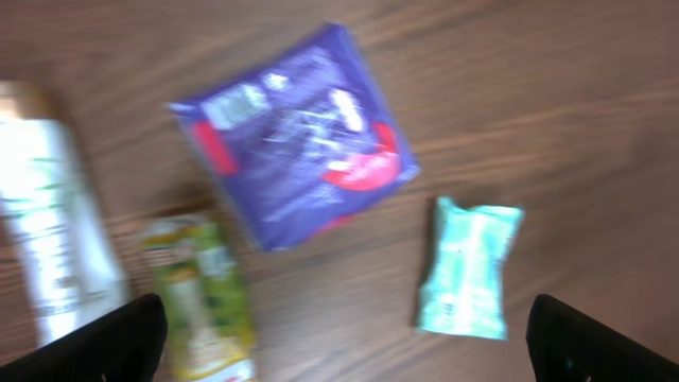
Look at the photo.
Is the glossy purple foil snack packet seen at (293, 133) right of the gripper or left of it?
To reach the glossy purple foil snack packet seen at (293, 133), the hand has to go left.
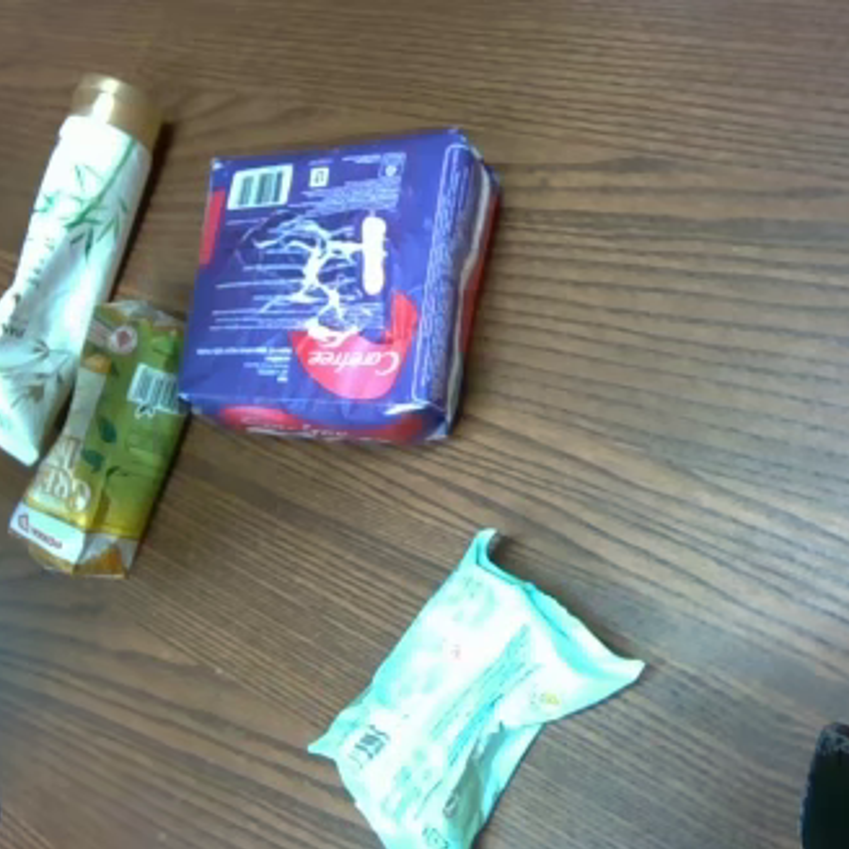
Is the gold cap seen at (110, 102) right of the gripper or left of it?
To reach the gold cap seen at (110, 102), the hand has to go left.
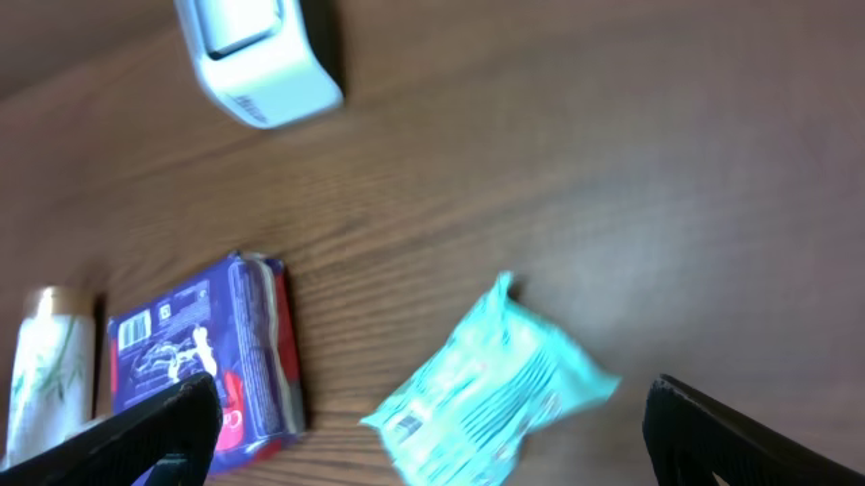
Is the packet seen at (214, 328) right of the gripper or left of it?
To reach the packet seen at (214, 328), the hand has to go left.
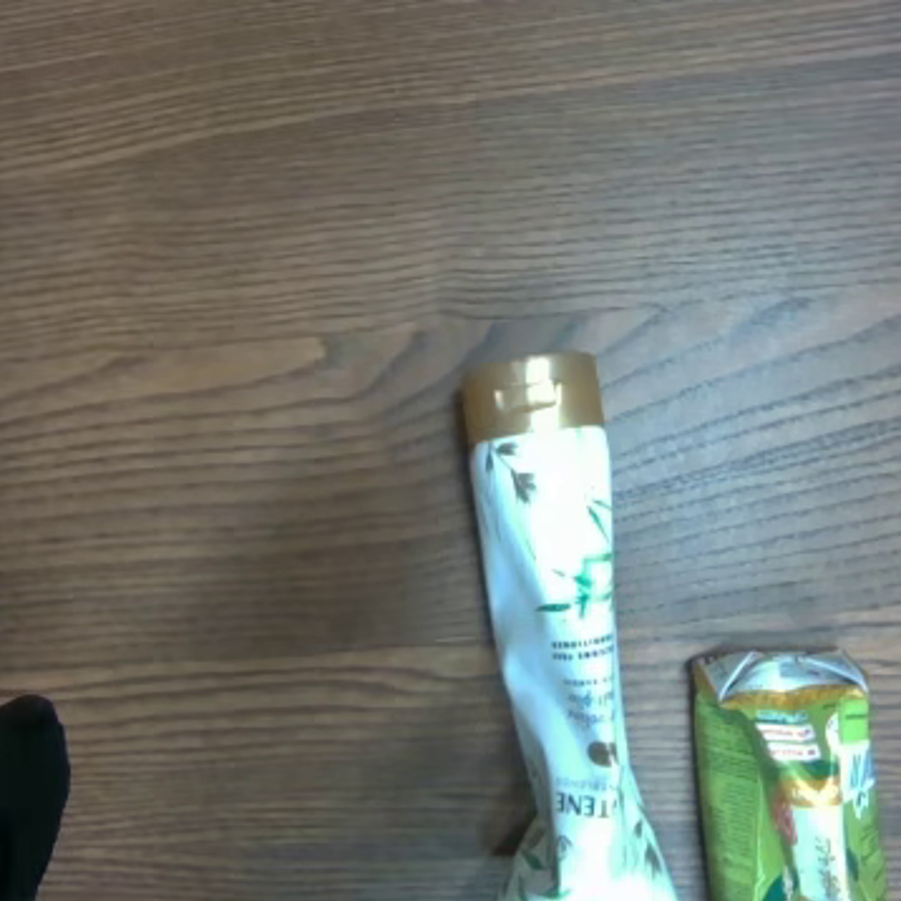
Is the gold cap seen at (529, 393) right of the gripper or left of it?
To reach the gold cap seen at (529, 393), the hand has to go right.
